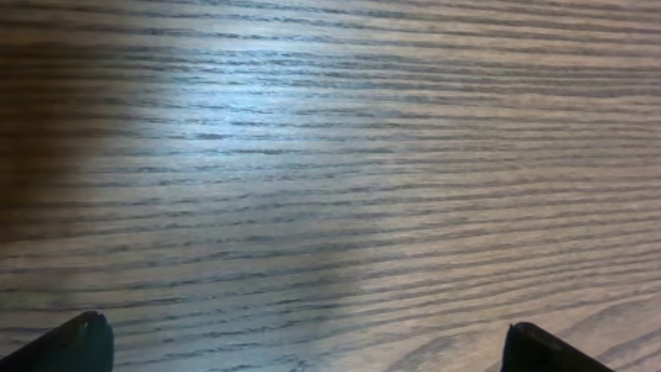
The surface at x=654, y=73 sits 18 cm from the camera.
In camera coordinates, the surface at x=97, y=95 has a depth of 11 cm.
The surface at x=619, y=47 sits 17 cm from the camera.
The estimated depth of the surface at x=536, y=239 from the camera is 17 cm.
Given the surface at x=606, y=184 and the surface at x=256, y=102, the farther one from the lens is the surface at x=606, y=184.
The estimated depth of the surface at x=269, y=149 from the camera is 13 cm.
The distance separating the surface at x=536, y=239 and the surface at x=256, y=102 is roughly 11 cm.
